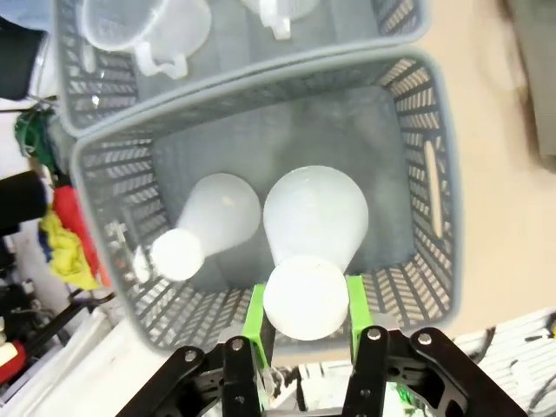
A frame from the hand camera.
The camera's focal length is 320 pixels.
How far away from the viewer does the spot at (x=305, y=238) sit, in centimetres?
=> Close to 16.6cm.
Say the depth of the spot at (x=514, y=388). Use centimetres.
=> I'd say 53.6cm.
Tell me: the spot at (x=115, y=92) or the spot at (x=489, y=379), which is nearer the camera?
=> The spot at (x=489, y=379), it seems.
Which is at less depth: the spot at (x=424, y=365) or the spot at (x=48, y=234)?
=> The spot at (x=424, y=365), by the look of it.
Estimate the camera's range to the spot at (x=358, y=69). Use centimetres.
=> That's 21.0cm.
Estimate the distance that separates the spot at (x=48, y=234) and the spot at (x=489, y=379). Use centimetres.
=> That's roughly 168.9cm.
Please estimate how far the spot at (x=514, y=388) lies from the spot at (x=305, y=238). Use centimetres.
=> Around 80.1cm.
